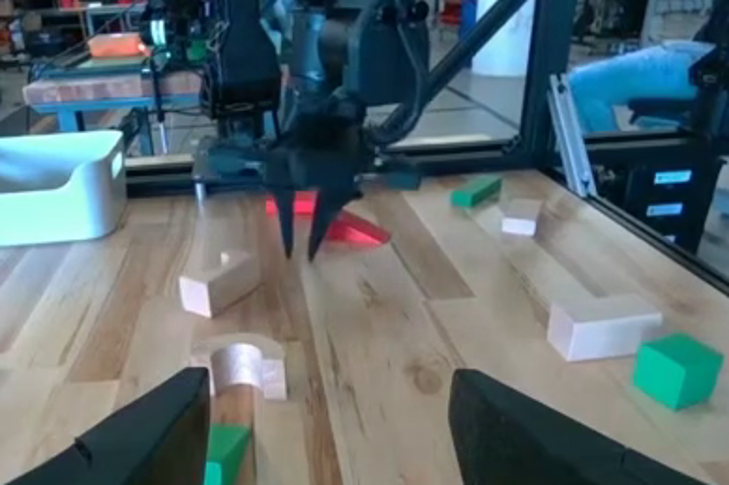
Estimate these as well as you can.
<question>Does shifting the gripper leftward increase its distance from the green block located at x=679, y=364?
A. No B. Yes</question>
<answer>B.</answer>
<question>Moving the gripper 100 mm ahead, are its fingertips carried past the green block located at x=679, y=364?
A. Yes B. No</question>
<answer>B.</answer>
